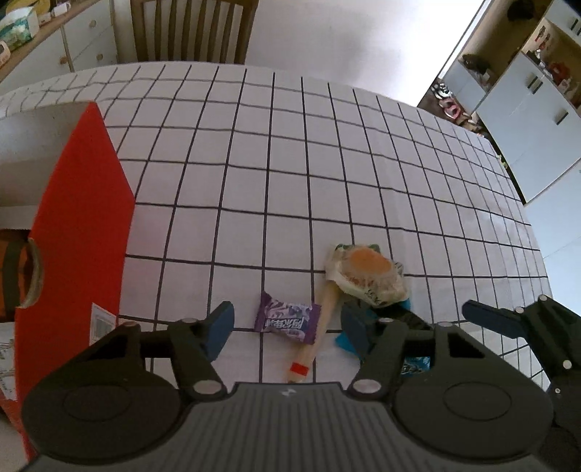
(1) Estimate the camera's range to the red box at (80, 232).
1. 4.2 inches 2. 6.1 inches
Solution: 1. 4.2 inches
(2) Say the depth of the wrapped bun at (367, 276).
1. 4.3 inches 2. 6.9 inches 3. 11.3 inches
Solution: 2. 6.9 inches
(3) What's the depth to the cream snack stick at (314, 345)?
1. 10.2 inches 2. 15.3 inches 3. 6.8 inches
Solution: 3. 6.8 inches
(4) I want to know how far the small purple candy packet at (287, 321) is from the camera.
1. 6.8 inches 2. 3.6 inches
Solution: 1. 6.8 inches
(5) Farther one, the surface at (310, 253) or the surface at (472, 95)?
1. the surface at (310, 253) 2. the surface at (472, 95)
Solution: 2. the surface at (472, 95)
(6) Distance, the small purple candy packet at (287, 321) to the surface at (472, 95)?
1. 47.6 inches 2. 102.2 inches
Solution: 2. 102.2 inches
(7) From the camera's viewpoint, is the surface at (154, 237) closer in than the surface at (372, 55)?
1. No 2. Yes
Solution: 2. Yes
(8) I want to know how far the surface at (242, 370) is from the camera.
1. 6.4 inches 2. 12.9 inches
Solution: 1. 6.4 inches
